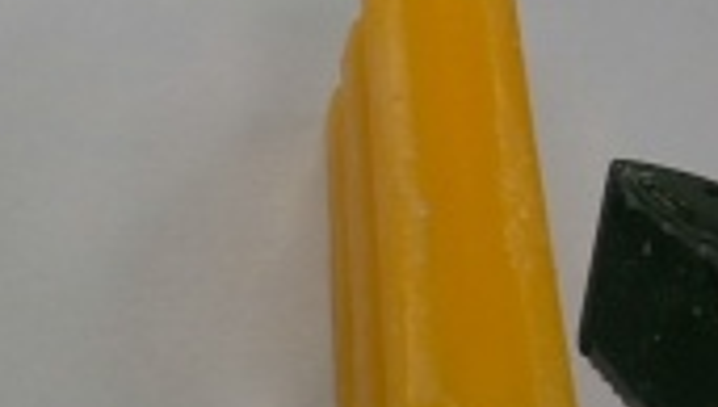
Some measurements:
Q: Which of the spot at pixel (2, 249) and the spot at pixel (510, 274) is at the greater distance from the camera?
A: the spot at pixel (2, 249)
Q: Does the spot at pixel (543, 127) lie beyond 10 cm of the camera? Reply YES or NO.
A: YES
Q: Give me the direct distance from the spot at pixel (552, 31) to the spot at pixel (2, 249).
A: 16 cm
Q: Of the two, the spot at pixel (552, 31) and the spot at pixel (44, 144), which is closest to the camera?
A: the spot at pixel (44, 144)
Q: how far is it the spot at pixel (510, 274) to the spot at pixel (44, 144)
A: 13 cm
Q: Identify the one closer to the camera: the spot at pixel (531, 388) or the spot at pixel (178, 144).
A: the spot at pixel (531, 388)
